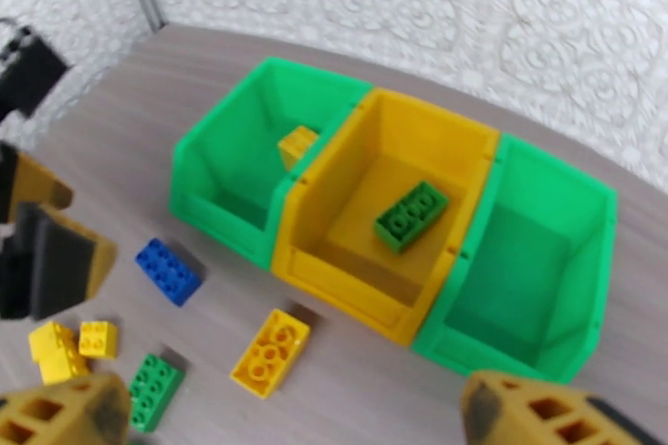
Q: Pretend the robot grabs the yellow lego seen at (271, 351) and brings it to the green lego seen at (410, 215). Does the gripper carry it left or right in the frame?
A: right
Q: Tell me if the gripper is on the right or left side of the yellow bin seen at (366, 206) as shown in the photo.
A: left
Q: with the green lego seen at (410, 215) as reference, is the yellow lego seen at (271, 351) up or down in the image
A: down
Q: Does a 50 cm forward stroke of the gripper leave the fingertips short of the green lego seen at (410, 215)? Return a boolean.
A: false
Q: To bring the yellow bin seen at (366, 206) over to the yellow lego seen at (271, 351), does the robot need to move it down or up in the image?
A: down
